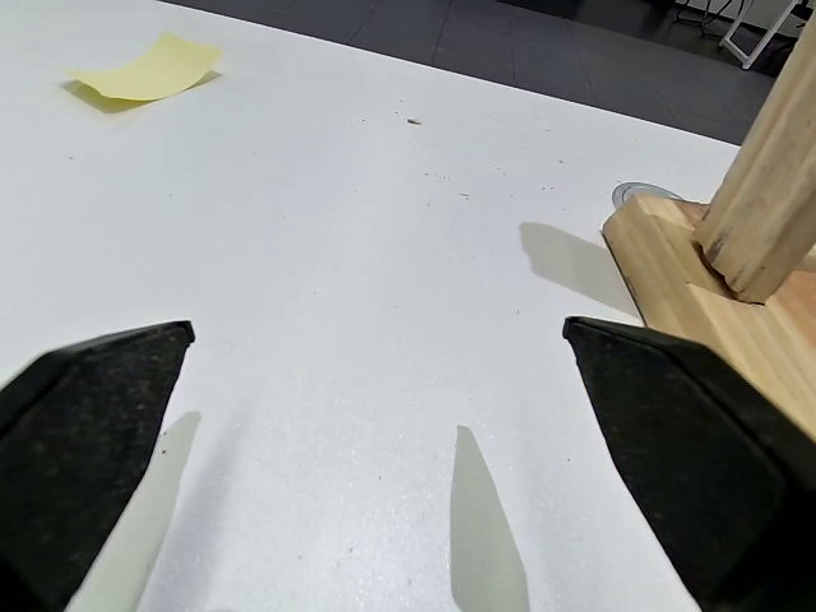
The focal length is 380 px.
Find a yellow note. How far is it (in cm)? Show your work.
Position in the image: (174, 64)
Edges: (97, 91), (214, 46)
Size in pixels = √((214 - 97)² + (91 - 46)²) = 125 px
True size ≈ 8.2 cm
Depth = focal length × true size / size in pixels = 380 × 8.2 / 125 = 24.9 cm
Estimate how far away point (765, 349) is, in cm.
15.6
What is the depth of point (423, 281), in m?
0.175
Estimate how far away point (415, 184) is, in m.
0.221
